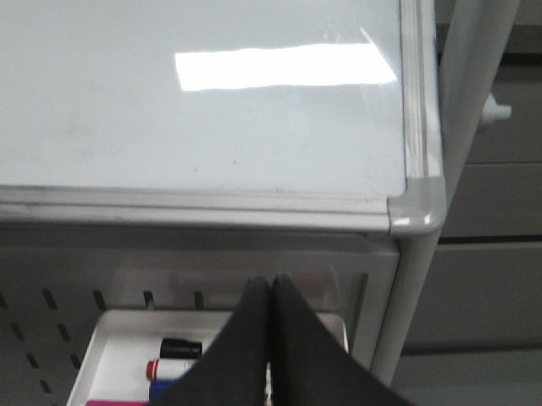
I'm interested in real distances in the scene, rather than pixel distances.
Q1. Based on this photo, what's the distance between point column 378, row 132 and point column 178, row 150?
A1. They're about 11.2 centimetres apart.

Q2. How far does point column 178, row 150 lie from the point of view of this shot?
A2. 23.1 centimetres.

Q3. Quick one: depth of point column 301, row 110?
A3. I'd estimate 23.7 centimetres.

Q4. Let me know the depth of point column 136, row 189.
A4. About 22.5 centimetres.

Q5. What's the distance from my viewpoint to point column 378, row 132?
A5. 23.4 centimetres or so.

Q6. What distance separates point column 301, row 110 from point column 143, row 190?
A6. It's about 9.8 centimetres.

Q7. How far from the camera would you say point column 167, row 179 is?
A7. Roughly 22.6 centimetres from the viewpoint.

